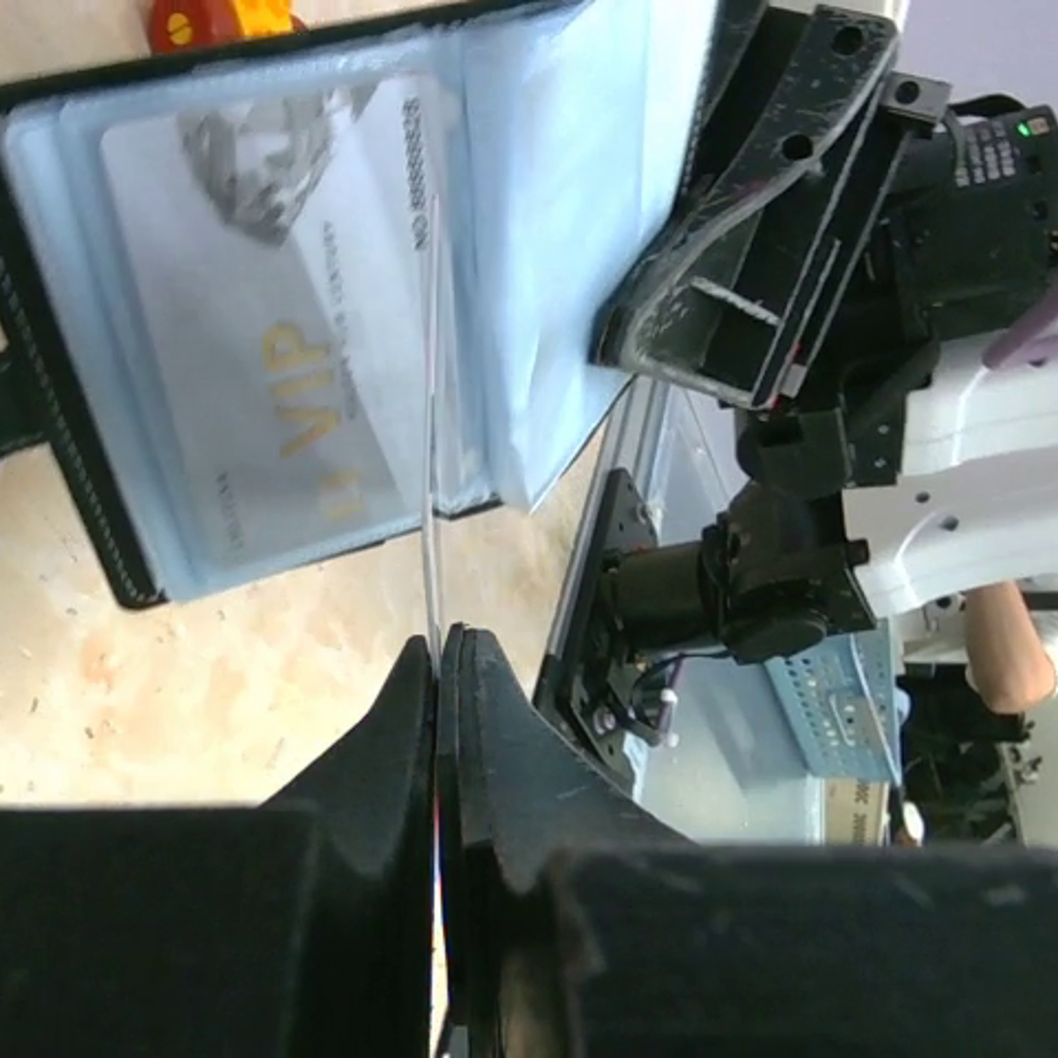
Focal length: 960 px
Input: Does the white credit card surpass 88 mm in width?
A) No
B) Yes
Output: A
